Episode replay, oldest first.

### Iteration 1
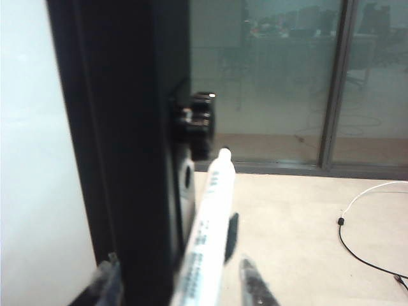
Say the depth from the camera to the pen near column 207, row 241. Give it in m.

0.102 m

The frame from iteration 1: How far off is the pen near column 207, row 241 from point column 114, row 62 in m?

0.065 m


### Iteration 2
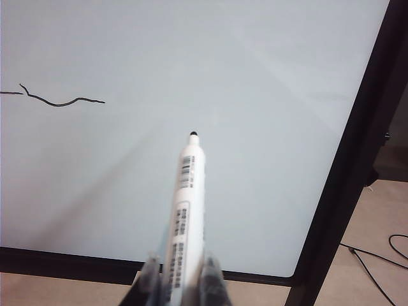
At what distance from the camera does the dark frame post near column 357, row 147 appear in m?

0.309 m

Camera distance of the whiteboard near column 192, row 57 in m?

0.285 m

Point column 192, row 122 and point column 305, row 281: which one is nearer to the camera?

Point column 192, row 122

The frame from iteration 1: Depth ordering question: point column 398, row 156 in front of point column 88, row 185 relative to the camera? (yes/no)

No

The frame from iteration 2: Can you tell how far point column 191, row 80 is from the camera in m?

0.295 m

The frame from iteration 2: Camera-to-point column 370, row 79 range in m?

0.286 m

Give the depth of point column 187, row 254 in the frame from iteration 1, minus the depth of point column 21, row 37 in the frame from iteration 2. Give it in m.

-0.184 m

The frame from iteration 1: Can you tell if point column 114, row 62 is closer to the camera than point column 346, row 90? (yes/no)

Yes

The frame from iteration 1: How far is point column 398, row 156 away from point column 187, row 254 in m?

2.065 m

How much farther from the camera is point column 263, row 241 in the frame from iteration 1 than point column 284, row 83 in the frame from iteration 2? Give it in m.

1.073 m

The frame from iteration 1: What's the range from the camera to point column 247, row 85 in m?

1.681 m

